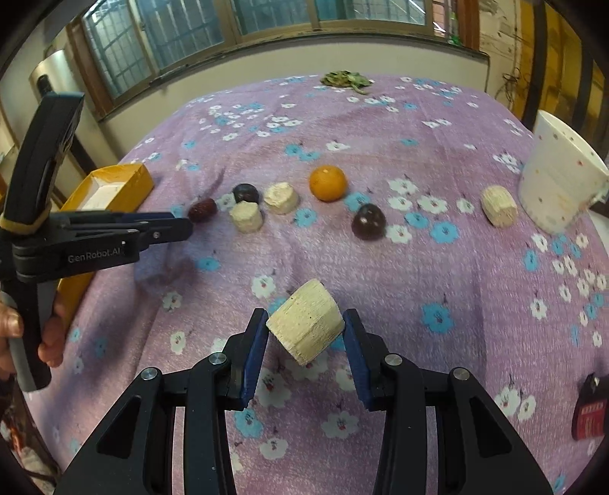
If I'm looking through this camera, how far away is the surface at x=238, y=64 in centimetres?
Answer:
Somewhere near 92.3 cm.
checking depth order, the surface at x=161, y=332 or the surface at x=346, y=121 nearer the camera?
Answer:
The surface at x=161, y=332 is the nearer one.
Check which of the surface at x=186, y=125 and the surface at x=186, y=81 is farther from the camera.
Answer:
The farther one is the surface at x=186, y=81.
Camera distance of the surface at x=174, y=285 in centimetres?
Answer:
17.5 cm from the camera.
